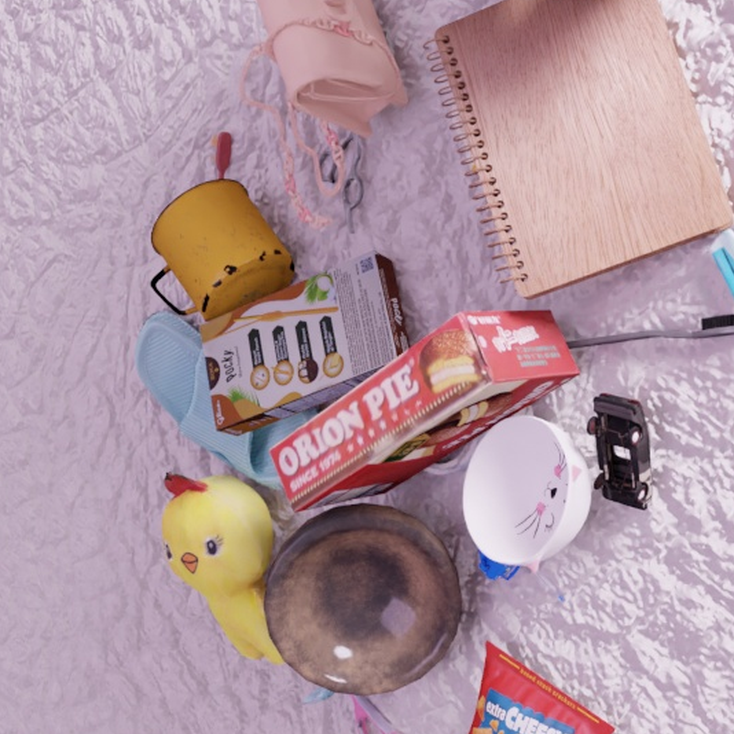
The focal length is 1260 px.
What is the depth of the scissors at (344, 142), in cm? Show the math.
Edge pixels: (363, 31), (322, 196)
True size parallel to the image plane ≈ 14.6 cm
Apparent size = √((363 - 322)² + (196 - 31)²) = 170 px
Distance from the camera = focal length · true size / apparent size = 1260 · 14.6 / 170 = 108.2 cm
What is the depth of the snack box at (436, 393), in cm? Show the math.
Edge pixels: (283, 489), (556, 321)
True size parallel to the image plane ≈ 24.9 cm
Apparent size = √((556 - 283)² + (489 - 321)²) = 321 px
Distance from the camera = focal length · true size / apparent size = 1260 · 24.9 / 321 = 97.7 cm
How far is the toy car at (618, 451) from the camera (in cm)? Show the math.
Edge pixels: (619, 396), (619, 503)
True size parallel to the image plane ≈ 7.9 cm
Apparent size = 503 - 396 = 107 px
Distance from the camera = focal length · true size / apparent size = 1260 · 7.9 / 107 = 93.0 cm
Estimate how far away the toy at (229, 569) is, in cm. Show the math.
Edge pixels: (233, 476), (245, 657)
True size parallel to the image plane ≈ 17.3 cm
Apparent size = √((245 - 233)² + (657 - 476)²) = 181 px
Distance from the camera = focal length · true size / apparent size = 1260 · 17.3 / 181 = 120.4 cm
